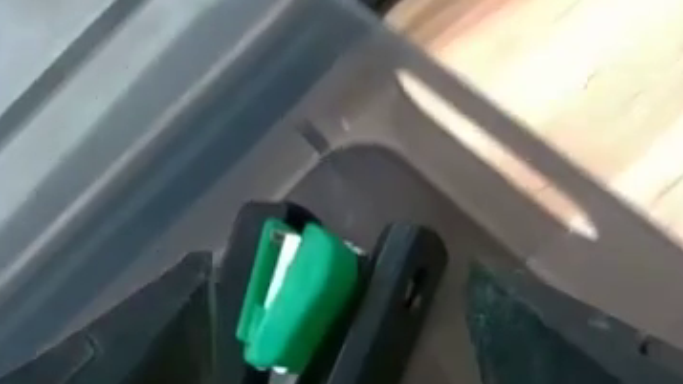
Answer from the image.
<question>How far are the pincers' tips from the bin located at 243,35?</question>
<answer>roughly 123 millimeters</answer>
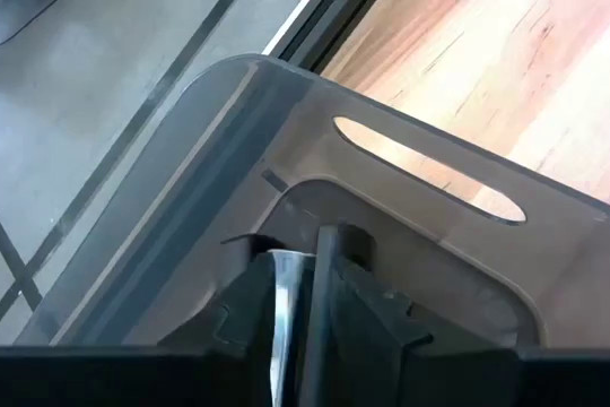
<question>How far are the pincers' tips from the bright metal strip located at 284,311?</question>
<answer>roughly 20 millimeters</answer>
